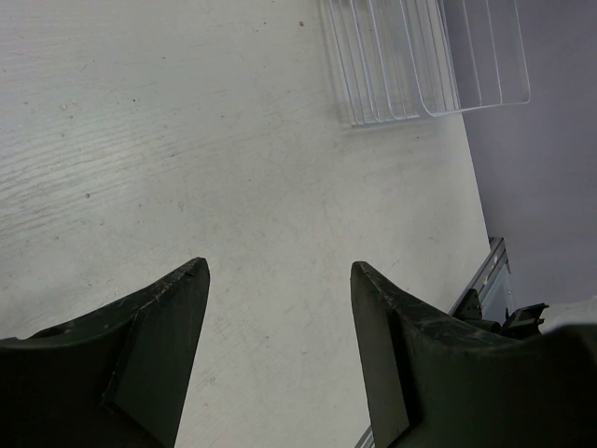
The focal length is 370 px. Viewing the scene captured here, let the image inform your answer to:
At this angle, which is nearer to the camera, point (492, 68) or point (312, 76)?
point (312, 76)

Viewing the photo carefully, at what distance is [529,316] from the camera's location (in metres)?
0.551

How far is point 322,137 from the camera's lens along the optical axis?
16.51 inches

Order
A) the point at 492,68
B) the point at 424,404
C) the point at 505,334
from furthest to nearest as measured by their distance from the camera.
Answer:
the point at 492,68, the point at 505,334, the point at 424,404

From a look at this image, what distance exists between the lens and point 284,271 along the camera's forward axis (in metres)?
0.374

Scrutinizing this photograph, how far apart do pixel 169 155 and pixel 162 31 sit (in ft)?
0.331

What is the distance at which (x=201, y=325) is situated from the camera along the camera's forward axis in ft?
0.450

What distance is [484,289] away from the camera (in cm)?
73.7

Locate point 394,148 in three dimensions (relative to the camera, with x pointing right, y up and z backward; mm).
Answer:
(147, 113, -525)

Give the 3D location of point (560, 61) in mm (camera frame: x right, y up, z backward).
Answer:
(451, 279, -608)

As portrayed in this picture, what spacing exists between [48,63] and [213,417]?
0.296 metres

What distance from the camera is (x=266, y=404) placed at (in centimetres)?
35.2

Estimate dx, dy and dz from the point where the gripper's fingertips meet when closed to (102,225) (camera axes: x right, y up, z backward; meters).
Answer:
(-0.129, 0.018, -0.109)

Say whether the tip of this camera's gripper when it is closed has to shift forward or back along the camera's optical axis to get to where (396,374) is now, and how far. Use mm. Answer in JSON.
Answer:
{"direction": "back", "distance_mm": 67}

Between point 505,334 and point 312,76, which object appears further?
point 505,334

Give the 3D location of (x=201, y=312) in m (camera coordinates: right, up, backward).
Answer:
(-0.035, -0.033, -0.143)

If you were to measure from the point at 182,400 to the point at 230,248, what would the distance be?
21.6 centimetres

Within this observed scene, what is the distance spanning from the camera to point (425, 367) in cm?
6.5

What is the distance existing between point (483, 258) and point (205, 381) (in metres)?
0.643

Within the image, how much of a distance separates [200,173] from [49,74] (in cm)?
12.3

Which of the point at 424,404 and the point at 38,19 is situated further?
the point at 38,19

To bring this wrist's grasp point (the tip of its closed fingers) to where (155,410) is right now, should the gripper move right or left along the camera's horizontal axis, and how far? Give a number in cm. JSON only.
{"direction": "left", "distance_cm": 3.0}

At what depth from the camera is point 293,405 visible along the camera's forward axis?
37.6 centimetres

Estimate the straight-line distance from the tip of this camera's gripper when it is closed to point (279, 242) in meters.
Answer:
0.222

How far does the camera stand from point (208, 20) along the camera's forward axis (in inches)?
12.70

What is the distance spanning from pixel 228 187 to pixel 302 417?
9.94 inches

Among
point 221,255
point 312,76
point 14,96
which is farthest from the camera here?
point 312,76
